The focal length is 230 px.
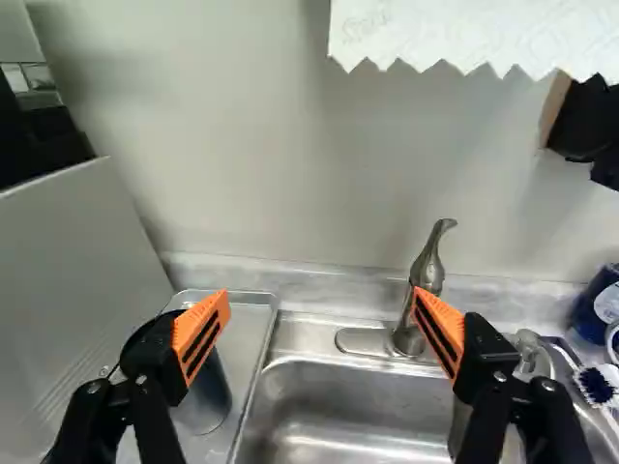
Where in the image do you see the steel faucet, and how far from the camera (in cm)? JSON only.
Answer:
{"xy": [426, 270], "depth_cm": 32.5}

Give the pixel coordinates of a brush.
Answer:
(599, 385)

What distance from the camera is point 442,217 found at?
0.40 m

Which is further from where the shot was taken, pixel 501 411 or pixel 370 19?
pixel 370 19

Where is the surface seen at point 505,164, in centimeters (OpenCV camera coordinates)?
(28.0, -11.4, 34.3)

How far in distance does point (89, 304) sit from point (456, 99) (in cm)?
58.5

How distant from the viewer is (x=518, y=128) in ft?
1.04

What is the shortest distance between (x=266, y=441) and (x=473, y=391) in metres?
0.47

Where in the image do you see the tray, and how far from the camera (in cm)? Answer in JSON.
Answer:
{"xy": [255, 324], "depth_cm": 46.7}

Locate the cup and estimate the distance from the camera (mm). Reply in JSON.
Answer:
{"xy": [208, 394], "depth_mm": 283}

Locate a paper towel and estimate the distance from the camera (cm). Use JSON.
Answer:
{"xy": [464, 35], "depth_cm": 12.3}

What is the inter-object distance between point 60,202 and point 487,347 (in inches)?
17.64

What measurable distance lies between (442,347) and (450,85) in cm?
33.0

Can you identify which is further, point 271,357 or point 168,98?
point 271,357

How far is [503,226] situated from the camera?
39.6 cm

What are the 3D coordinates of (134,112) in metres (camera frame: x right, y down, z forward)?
(-0.295, -0.207, 0.367)

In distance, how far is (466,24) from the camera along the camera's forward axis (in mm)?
122

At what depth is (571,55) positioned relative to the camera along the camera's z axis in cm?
11.6

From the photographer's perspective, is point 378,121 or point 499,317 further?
point 499,317

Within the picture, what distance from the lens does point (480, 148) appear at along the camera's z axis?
33.6 cm

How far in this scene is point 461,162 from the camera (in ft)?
1.15

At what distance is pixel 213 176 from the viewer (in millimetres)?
412

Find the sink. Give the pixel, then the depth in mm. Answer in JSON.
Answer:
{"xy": [338, 411], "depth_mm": 463}
